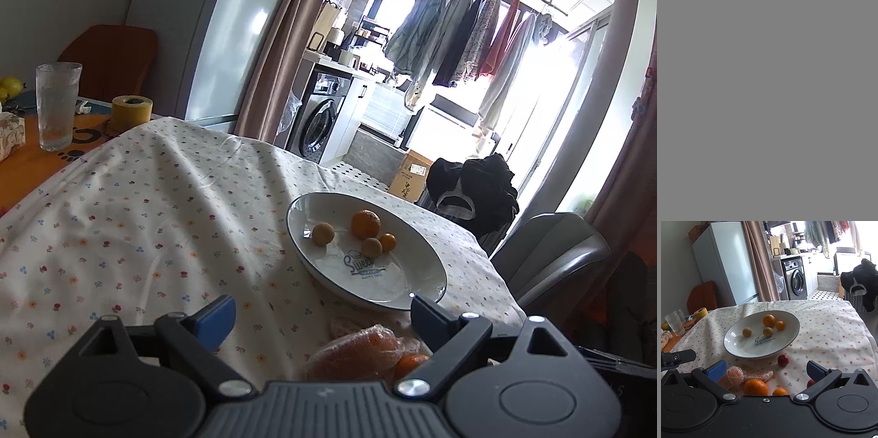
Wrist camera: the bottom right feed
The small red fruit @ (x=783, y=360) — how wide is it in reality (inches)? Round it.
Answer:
1
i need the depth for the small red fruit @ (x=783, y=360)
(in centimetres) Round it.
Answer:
25
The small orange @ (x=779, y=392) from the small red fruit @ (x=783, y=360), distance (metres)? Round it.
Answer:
0.08
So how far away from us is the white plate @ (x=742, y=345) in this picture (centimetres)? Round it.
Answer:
33
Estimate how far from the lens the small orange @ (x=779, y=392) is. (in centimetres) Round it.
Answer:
18
